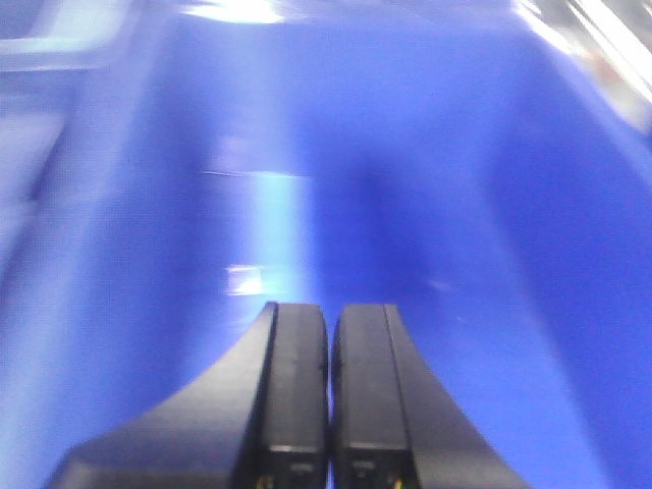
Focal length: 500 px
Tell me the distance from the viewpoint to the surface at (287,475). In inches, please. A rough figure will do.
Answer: 3 inches
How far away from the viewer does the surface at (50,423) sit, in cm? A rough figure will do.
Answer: 19 centimeters
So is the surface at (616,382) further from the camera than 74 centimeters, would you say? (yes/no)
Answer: no
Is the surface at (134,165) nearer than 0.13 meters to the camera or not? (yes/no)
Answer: no
